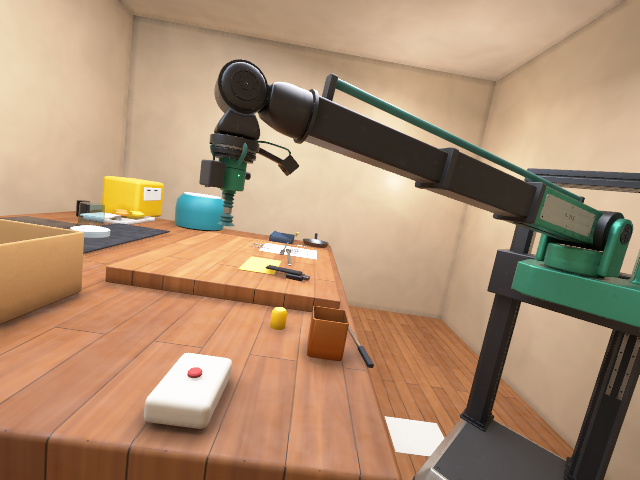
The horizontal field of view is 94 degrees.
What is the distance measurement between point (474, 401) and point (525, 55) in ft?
8.416

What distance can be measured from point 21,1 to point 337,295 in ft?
8.276

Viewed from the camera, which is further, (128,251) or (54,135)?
(54,135)

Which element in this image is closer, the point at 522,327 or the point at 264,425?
the point at 264,425

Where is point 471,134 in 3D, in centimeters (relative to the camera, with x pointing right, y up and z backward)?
(147.0, 102.4, -289.3)

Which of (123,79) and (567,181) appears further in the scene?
(123,79)

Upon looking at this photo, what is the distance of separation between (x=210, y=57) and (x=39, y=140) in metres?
1.538

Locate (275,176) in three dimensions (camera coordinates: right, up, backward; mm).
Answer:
(-436, 622, -2921)

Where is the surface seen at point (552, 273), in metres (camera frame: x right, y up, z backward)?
(0.656, -0.094, -0.840)

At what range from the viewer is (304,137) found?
453 millimetres

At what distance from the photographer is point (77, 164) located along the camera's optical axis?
2333mm

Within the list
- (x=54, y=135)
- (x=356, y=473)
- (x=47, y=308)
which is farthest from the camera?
(x=54, y=135)

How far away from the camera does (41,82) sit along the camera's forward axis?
6.370 feet

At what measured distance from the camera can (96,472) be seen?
380 mm

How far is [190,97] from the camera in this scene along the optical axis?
280.1 centimetres

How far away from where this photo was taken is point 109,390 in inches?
18.35

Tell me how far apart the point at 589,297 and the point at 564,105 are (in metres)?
1.803

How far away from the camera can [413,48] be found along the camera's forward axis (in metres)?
2.489

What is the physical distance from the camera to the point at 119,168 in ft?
9.288

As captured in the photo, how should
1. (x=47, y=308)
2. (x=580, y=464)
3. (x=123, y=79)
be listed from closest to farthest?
1. (x=47, y=308)
2. (x=580, y=464)
3. (x=123, y=79)

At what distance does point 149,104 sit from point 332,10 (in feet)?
6.083

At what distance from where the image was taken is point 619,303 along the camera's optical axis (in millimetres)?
749

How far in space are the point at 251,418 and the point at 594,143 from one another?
7.346ft
